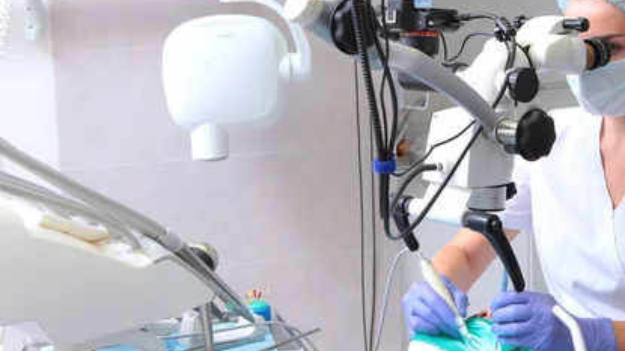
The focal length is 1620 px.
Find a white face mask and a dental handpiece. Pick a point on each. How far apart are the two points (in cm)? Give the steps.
White face mask: at (612, 88), depth ≈ 244.2 cm
Dental handpiece: at (443, 293), depth ≈ 222.6 cm
Gap in the image plane ≈ 38.9 cm
Depth gap = 244.2 − 222.6 = 21.6 cm
Total distance = √(gap in the image plane² + depth gap²) = √(38.9² + 21.6²) = 44.5 cm
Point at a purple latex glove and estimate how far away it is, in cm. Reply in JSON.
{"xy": [548, 329], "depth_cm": 217.8}
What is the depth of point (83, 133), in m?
3.318
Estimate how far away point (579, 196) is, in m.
2.553
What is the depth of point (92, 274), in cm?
191.3
